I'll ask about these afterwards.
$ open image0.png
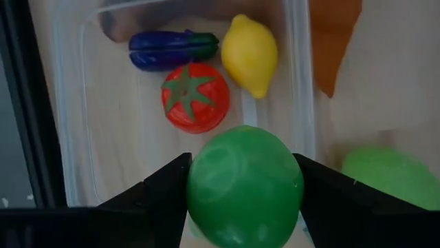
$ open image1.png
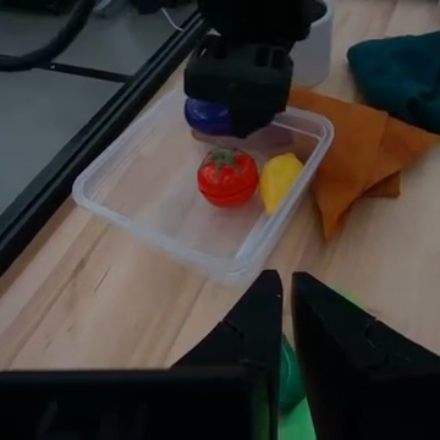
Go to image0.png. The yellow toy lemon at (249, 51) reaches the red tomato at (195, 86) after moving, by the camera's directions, 4cm to the left, 2cm down and 0cm back.
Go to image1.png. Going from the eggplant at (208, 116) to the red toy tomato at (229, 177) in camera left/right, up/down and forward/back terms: 2cm to the right, 5cm down and 0cm forward.
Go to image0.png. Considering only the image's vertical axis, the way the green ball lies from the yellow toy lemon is down.
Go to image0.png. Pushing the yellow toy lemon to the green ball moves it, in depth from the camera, closer
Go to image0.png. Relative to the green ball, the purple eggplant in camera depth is farther.
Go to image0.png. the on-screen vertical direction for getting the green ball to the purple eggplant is up
